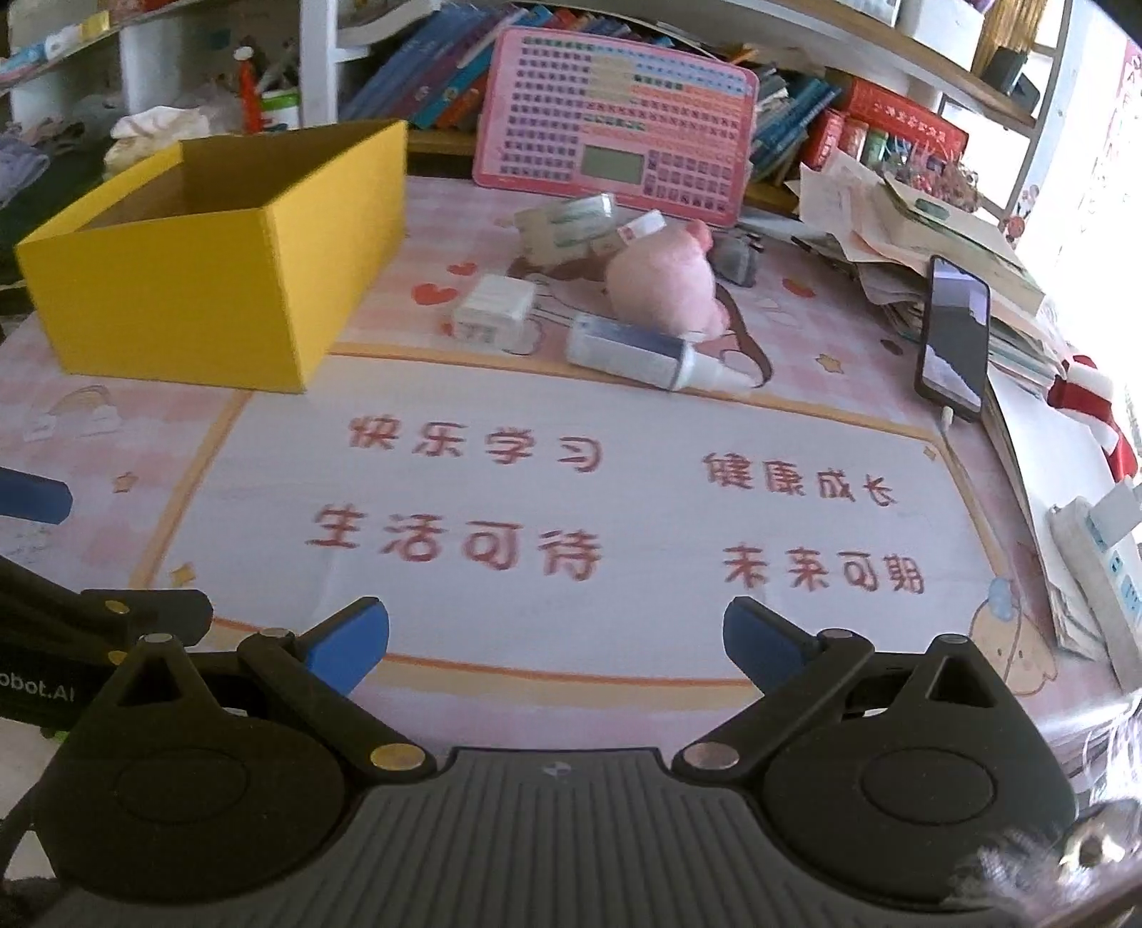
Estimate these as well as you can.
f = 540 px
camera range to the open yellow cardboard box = 232mm
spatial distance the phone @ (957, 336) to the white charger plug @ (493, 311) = 408mm
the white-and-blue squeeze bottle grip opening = 34mm
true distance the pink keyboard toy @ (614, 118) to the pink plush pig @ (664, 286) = 354mm
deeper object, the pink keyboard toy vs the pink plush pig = the pink keyboard toy
